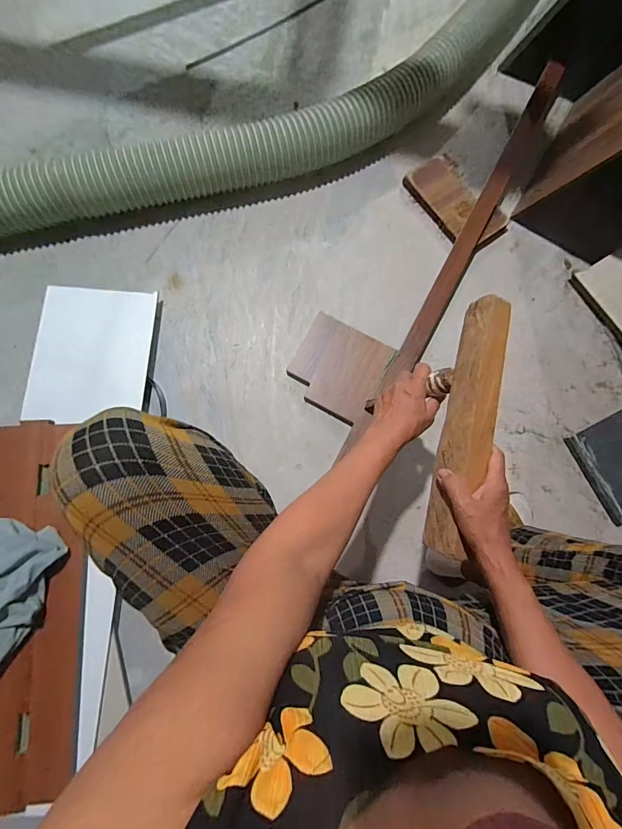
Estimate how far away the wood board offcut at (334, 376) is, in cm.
74.2
